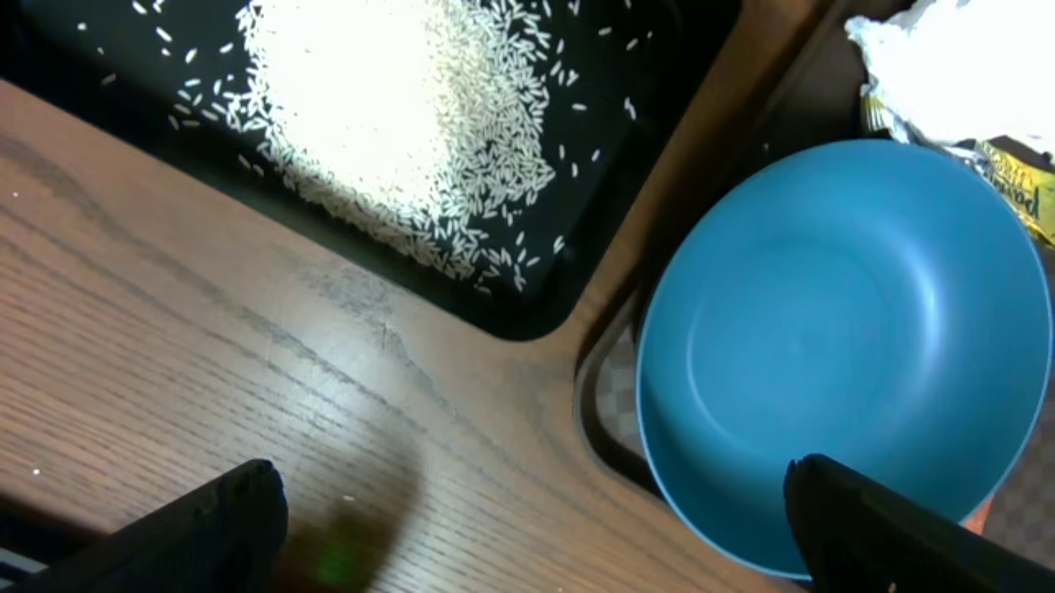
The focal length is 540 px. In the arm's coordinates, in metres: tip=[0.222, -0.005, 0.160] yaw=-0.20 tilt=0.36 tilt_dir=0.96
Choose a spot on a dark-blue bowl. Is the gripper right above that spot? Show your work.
Dark-blue bowl: pixel (848, 336)
Spot straight below the gripper: (482, 337)
Gap right in the picture ≈ 0.196 m
Gap up in the picture ≈ -0.009 m
Picture right, in the arm's axes = (cos(yaw), sin(yaw)) = (cos(-0.20), sin(-0.20)) = (0.980, -0.199)
Picture up, in the arm's axes = (-sin(yaw), cos(yaw)) = (0.199, 0.980)
Move = gap right · picture right + gap up · picture up = 0.196 · (0.980, -0.199) + (-0.009) · (0.199, 0.980) = (0.190, -0.048) m
Target = tip + move = (0.222, -0.005) + (0.190, -0.048) = (0.412, -0.053) m
Distance to move = √(0.190² + (-0.048)²) = 0.196 m
Lined up (within 0.02 m)? 0.196 ≥ 0.02, so no
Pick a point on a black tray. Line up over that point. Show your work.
Black tray: pixel (53, 63)
Spot straight below the gripper: (482, 337)
Gap right in the picture ≈ -0.176 m
Gap up in the picture ≈ 0.111 m
Picture right, in the arm's axes = (cos(yaw), sin(yaw)) = (cos(-0.20), sin(-0.20)) = (0.980, -0.199)
Picture up, in the arm's axes = (-sin(yaw), cos(yaw)) = (0.199, 0.980)
Move = gap right · picture right + gap up · picture up = -0.176 · (0.980, -0.199) + 0.111 · (0.199, 0.980) = (-0.150, 0.144) m
Target = tip + move = (0.222, -0.005) + (-0.150, 0.144) = (0.072, 0.139) m
Distance to move = √((-0.150)² + 0.144²) = 0.208 m
Lined up before the move (within 0.02 m)? 0.208 ≥ 0.02, so no
